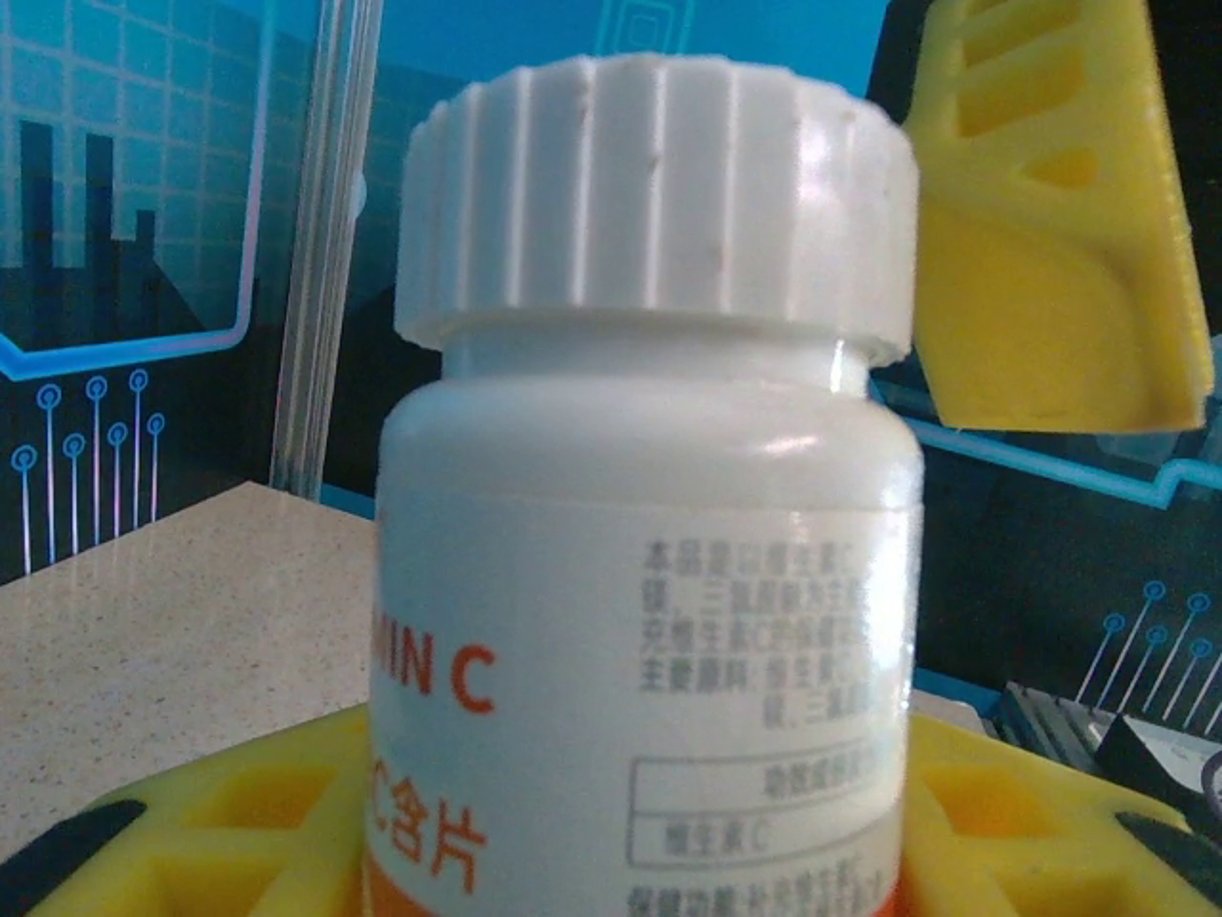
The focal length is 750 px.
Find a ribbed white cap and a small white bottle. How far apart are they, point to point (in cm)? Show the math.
Ribbed white cap: pixel (638, 182), depth ≈ 4.6 cm
Small white bottle: pixel (652, 491), depth ≈ 4.5 cm
Difference in the image plane ≈ 1.9 cm
Depth difference = 4.6 - 4.5 = 0.1 cm
Straight-line distance = √(difference in the image plane² + depth difference²) = √(1.9² + 0.1²) = 1.9 cm
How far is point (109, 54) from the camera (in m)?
0.47
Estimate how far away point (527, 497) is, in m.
0.05
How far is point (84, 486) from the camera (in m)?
0.54
